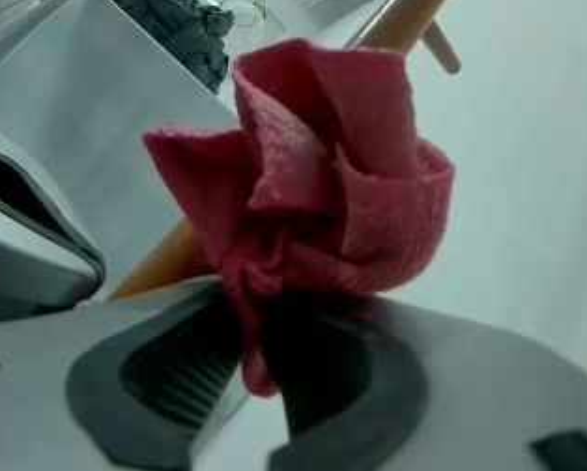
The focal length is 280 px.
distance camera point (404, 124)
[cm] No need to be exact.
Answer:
Depth: 7cm.
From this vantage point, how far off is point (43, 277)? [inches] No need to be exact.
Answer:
3in, roughly.
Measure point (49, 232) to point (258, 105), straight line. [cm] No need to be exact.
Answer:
Straight line: 9cm.
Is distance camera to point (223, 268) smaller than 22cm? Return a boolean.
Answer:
True
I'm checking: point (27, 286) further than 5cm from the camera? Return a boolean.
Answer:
True
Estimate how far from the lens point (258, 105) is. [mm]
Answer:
About 71mm.
